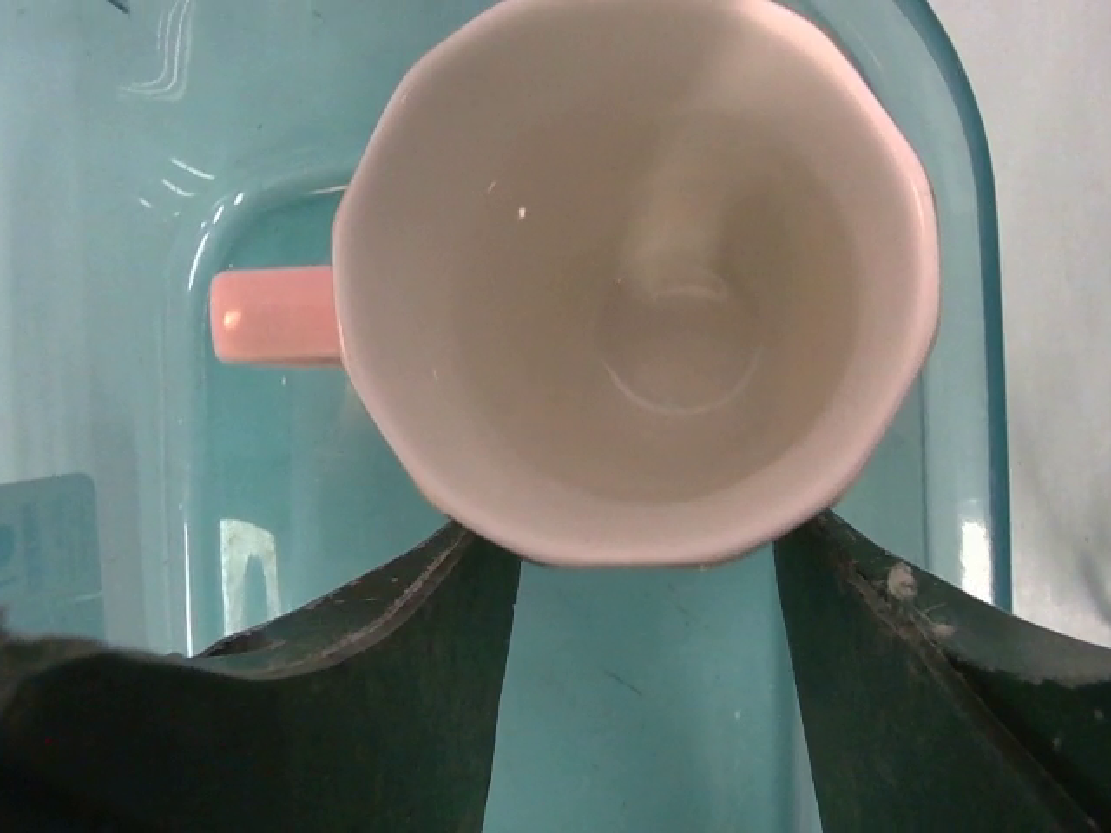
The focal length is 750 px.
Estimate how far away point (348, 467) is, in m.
0.232
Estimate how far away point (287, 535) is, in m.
0.235
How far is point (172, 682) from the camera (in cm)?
4.3
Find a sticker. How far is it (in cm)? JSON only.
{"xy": [2, 556], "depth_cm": 19.1}
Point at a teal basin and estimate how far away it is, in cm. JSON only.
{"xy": [80, 347], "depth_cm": 24.3}
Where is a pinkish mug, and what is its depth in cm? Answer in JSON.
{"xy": [636, 278], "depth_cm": 15.2}
